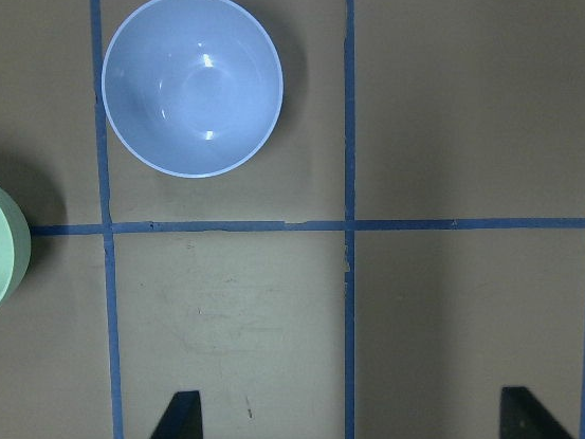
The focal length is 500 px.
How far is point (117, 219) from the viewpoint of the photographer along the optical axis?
499mm

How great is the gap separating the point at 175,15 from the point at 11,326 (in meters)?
0.354

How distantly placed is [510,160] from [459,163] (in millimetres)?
48

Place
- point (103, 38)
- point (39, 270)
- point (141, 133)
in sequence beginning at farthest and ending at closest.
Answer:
point (39, 270) → point (103, 38) → point (141, 133)

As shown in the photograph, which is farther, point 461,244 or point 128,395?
point 128,395

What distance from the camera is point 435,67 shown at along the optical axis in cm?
45.6

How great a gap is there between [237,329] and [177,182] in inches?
6.26

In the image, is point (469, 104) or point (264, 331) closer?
point (469, 104)

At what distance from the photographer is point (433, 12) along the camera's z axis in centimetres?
44.8

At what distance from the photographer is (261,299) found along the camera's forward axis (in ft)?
1.637

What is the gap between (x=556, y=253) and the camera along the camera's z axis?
18.66 inches

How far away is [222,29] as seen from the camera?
43.4 centimetres

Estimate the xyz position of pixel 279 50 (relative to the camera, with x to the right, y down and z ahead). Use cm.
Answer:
(-1.2, -15.8, 46.4)

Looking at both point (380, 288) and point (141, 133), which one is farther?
point (380, 288)

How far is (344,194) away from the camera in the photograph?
1.574 ft

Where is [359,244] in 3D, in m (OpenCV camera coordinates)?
(0.066, 0.025, 0.485)

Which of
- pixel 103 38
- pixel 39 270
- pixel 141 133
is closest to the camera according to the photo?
pixel 141 133

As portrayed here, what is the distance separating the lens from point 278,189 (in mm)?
483

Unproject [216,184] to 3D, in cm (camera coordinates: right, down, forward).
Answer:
(-7.4, -3.4, 48.7)

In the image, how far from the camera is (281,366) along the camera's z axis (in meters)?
0.506

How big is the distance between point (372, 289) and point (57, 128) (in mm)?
346

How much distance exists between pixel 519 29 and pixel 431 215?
188mm

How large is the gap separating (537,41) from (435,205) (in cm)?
17.5
